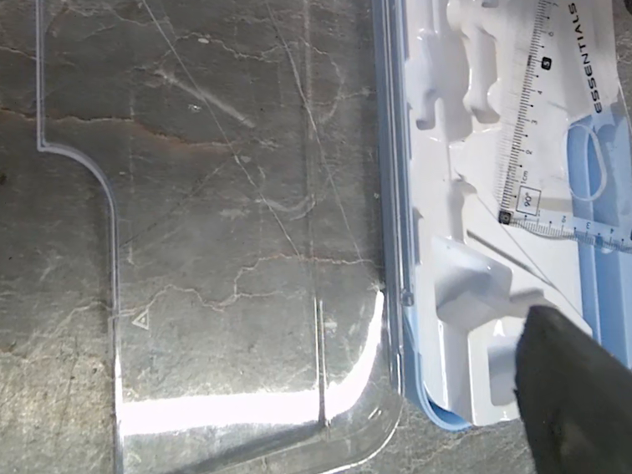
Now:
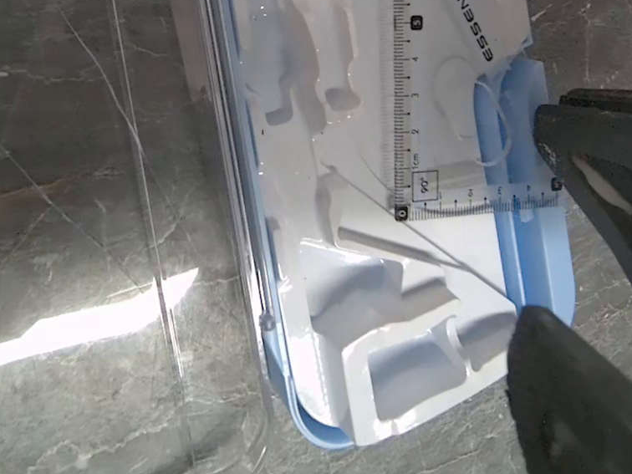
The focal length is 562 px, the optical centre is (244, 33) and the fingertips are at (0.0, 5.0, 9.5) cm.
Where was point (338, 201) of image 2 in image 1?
[468, 204]
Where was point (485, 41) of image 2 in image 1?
[588, 93]
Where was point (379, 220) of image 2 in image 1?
[494, 230]
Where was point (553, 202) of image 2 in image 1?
[631, 250]
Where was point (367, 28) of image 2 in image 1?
[505, 60]
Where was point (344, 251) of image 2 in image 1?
[466, 251]
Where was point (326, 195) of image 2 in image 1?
[459, 197]
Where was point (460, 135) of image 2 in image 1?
[555, 173]
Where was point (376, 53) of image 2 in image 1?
[507, 84]
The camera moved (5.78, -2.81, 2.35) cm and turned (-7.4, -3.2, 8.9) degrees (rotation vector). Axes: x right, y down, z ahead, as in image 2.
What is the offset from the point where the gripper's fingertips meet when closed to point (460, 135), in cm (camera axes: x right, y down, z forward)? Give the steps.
Same point in image 1: (555, 173)
Lens distortion: small
Corrected for the turn = (555, 173) rotated by (7.4, 3.2, -8.9) degrees = (604, 49)
Parallax in x = 604 - 460 = 144 px
Pixels from centre = 604 - 244 = 360 px
Depth = (focal length * move right - pixels from centre * move ahead) / parallax = (562 * 5.78 - 360 * 2.35) / 144 = (3248.36 - 846) / 144 = 2402.36 / 144 = 16.7 cm
Right of the camera ≈ 6.4 cm
Down from the camera ≈ 2.8 cm
Offset = (right, down, depth) - fingertips = (6.4, 2.8, 16.7) - (0.0, 5.0, 9.5) = (6.4, -2.2, 7.2) cm
Would the fingertips close on that exact spot? no
